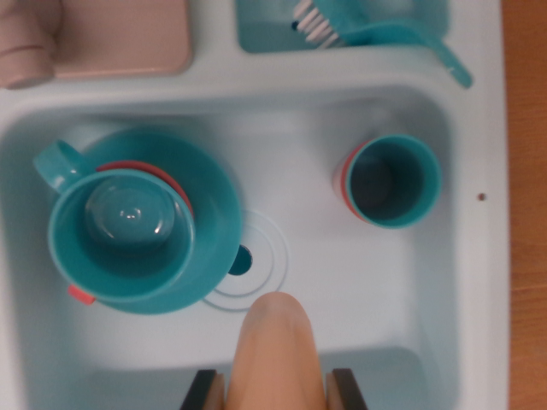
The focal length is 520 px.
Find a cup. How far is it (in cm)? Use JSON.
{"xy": [388, 181], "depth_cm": 27.8}
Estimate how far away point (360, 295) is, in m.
0.303
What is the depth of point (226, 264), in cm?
28.3
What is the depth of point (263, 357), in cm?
13.3
